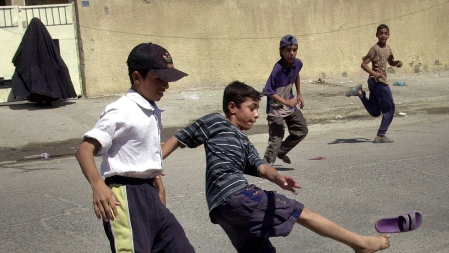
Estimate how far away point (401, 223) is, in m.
3.951
